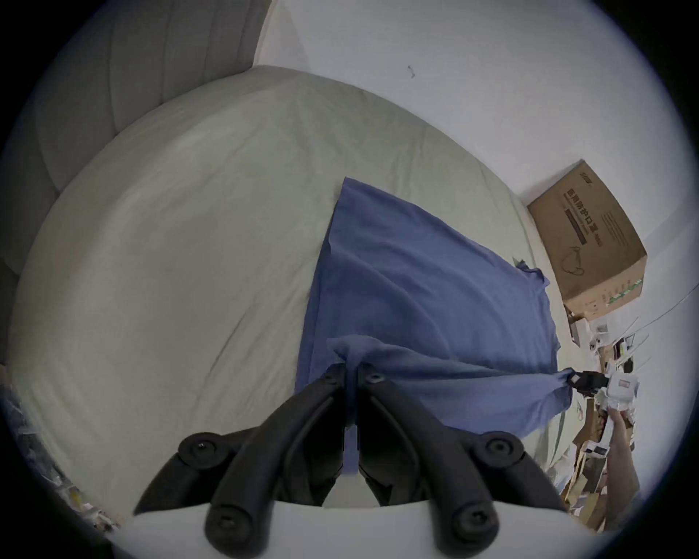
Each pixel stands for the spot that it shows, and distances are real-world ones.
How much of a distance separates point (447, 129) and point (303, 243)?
2.898 ft

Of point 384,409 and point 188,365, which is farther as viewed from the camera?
point 188,365

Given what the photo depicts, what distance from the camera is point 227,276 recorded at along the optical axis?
0.516 ft

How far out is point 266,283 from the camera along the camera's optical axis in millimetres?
169

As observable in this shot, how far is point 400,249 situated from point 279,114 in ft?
1.126

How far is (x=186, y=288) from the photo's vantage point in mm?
139

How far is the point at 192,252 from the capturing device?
0.151 meters

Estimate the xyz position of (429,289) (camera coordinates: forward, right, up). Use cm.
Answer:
(23.0, 9.3, -1.1)

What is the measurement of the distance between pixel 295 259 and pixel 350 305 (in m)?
0.066

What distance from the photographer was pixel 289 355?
0.499 ft

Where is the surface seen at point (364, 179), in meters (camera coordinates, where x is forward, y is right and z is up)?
(0.281, 0.022, 0.149)

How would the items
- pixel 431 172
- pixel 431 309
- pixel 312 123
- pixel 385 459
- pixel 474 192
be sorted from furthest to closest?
pixel 474 192 > pixel 431 172 > pixel 312 123 > pixel 431 309 > pixel 385 459

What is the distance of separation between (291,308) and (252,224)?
0.309 feet

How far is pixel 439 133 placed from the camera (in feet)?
2.072

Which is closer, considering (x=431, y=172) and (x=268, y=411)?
(x=268, y=411)

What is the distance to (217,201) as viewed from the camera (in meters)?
0.180

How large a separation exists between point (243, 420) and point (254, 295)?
0.329ft

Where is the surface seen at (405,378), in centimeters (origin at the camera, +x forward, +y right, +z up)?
(18.8, 5.6, -9.8)

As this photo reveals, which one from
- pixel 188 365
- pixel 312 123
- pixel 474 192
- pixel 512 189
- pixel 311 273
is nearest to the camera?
pixel 188 365

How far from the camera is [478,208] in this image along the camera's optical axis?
0.418m

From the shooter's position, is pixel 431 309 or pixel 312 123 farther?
pixel 312 123

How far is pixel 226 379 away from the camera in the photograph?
126mm

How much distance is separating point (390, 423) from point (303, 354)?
0.352ft
